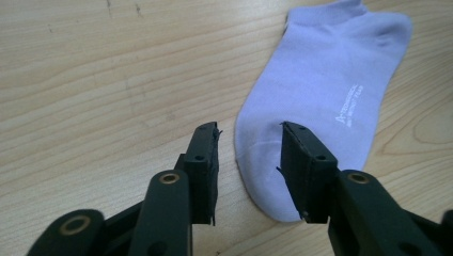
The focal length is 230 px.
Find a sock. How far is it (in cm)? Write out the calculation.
Location: (318, 90)
Edge pixels: (254, 86), (374, 130)
Apparent span = √((374 − 254)² + (130 − 86)²) = 128 px
Actual span ≈ 8.1 cm
Distance from the camera = focal length × actual span ÷ apparent span = 230 × 8.1 ÷ 128 = 14.6 cm
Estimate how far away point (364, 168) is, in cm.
14.0
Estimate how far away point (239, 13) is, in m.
0.190
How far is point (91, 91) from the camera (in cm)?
14.7
